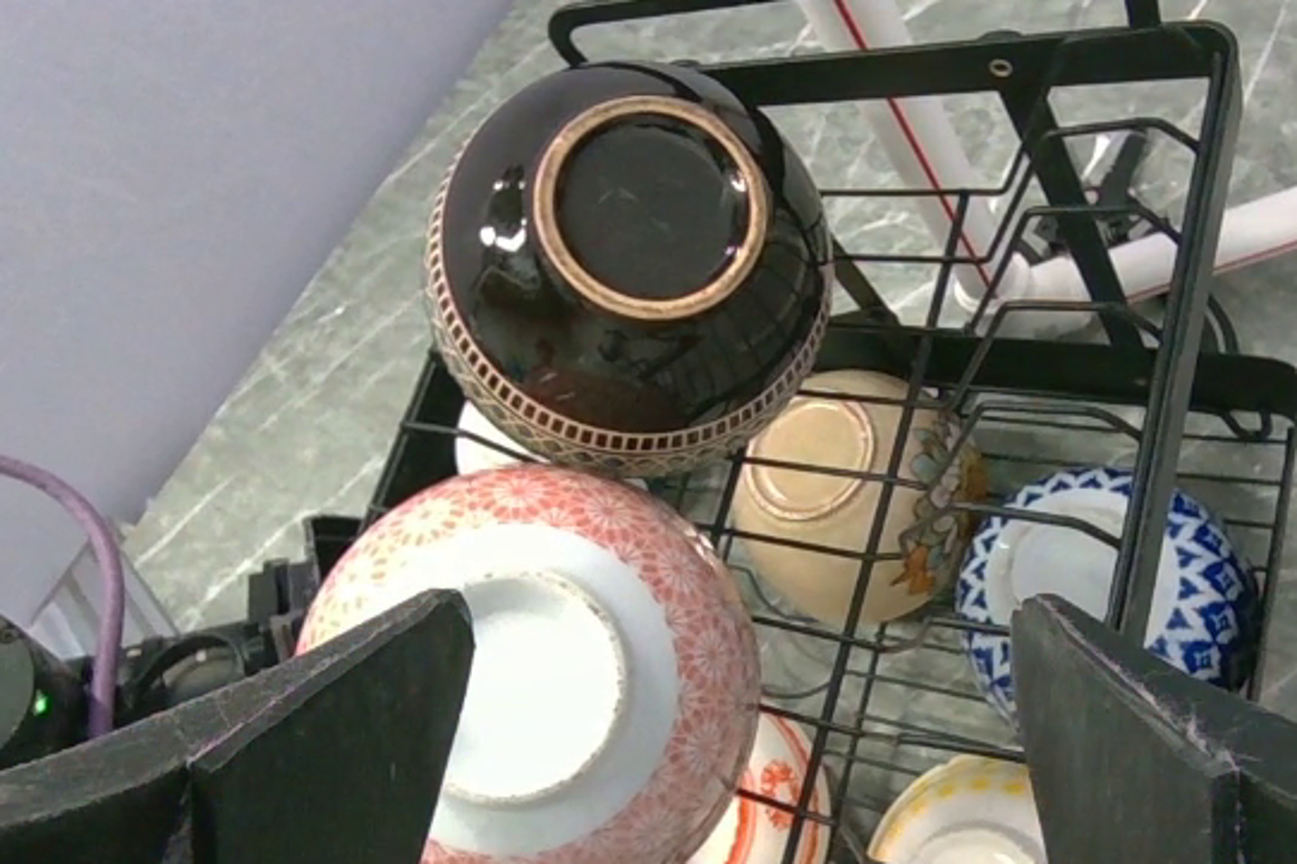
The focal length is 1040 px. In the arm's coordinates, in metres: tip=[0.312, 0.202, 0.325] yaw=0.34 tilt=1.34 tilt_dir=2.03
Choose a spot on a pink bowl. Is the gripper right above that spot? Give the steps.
Pink bowl: at (609, 716)
Going straight down, the gripper lands at: (1124, 838)
Error right in the picture ≈ -0.056 m
Error up in the picture ≈ 0.000 m
Picture right, in the arm's axes = (cos(yaw), sin(yaw)) = (cos(0.34), sin(0.34)) = (0.943, 0.333)
Picture up, in the arm's axes = (-sin(yaw), cos(yaw)) = (-0.333, 0.943)
Move = error right · picture right + error up · picture up = -0.056 · (0.943, 0.333) + 0.000 · (-0.333, 0.943) = (-0.053, -0.019) m
Goal = tip + move = (0.312, 0.202) + (-0.053, -0.019) = (0.259, 0.183) m
Distance to move = √((-0.053)² + (-0.019)²) = 0.056 m
Lined up (within 0.02 m)? 0.056 ≥ 0.02, so no
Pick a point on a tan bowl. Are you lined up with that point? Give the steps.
Tan bowl: at (833, 434)
Going straight down, the gripper lands at: (1124, 838)
Error right in the picture ≈ -0.080 m
Error up in the picture ≈ 0.152 m
Picture right, in the arm's axes = (cos(yaw), sin(yaw)) = (cos(0.34), sin(0.34)) = (0.943, 0.333)
Picture up, in the arm's axes = (-sin(yaw), cos(yaw)) = (-0.333, 0.943)
Move = error right · picture right + error up · picture up = -0.080 · (0.943, 0.333) + 0.152 · (-0.333, 0.943) = (-0.126, 0.117) m
Goal = tip + move = (0.312, 0.202) + (-0.126, 0.117) = (0.186, 0.319) m
Distance to move = √((-0.126)² + 0.117²) = 0.172 m
Lined up (within 0.02 m)? 0.172 ≥ 0.02, so no
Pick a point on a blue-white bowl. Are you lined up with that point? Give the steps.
Blue-white bowl: at (1032, 558)
Going straight down, the gripper lands at: (1124, 838)
Error right in the picture ≈ -0.007 m
Error up in the picture ≈ 0.089 m
Picture right, in the arm's axes = (cos(yaw), sin(yaw)) = (cos(0.34), sin(0.34)) = (0.943, 0.333)
Picture up, in the arm's axes = (-sin(yaw), cos(yaw)) = (-0.333, 0.943)
Move = error right · picture right + error up · picture up = -0.007 · (0.943, 0.333) + 0.089 · (-0.333, 0.943) = (-0.036, 0.082) m
Goal = tip + move = (0.312, 0.202) + (-0.036, 0.082) = (0.276, 0.284) m
Distance to move = √((-0.036)² + 0.082²) = 0.090 m
Lined up (within 0.02 m)? 0.090 ≥ 0.02, so no
